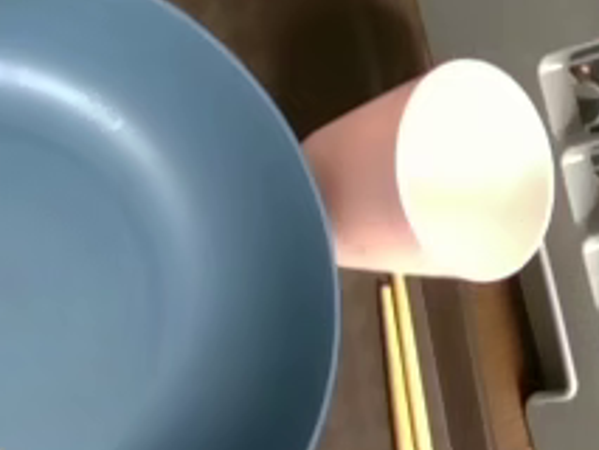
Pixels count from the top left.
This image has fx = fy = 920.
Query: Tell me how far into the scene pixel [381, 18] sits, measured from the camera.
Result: Roughly 39.6 cm
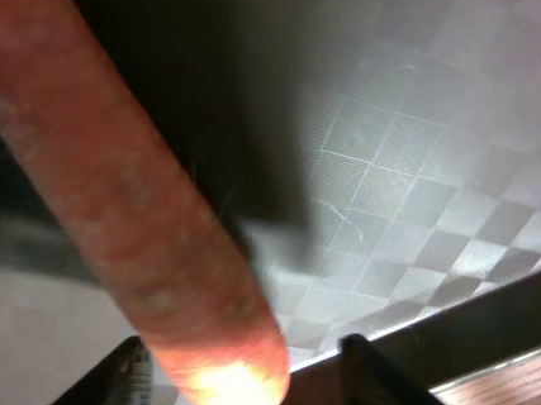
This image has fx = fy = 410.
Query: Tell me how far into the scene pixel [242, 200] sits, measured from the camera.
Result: Roughly 9.6 cm
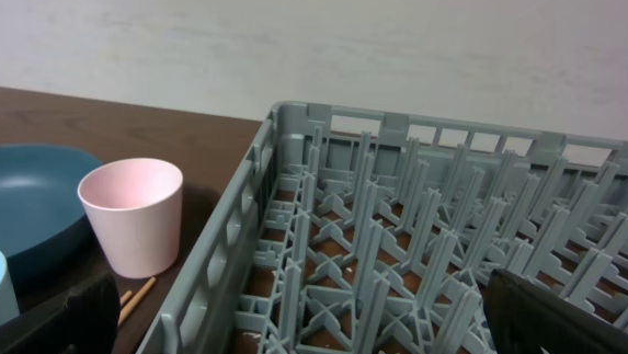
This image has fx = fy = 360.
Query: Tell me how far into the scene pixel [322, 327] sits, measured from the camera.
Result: Roughly 27.2 cm
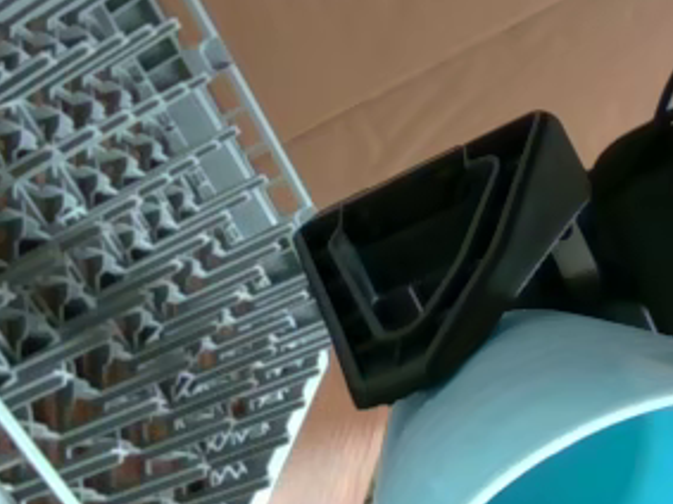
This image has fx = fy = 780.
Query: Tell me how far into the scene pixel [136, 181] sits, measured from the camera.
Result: Roughly 67.6 cm
